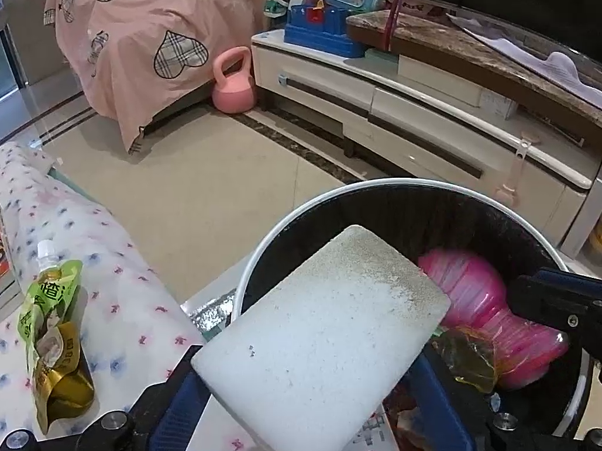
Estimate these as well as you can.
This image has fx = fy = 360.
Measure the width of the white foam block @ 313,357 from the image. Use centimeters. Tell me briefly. For the white foam block @ 313,357, the width is 4.6 cm.
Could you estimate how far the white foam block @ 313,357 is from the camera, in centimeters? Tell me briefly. The distance from the camera to the white foam block @ 313,357 is 9.8 cm.
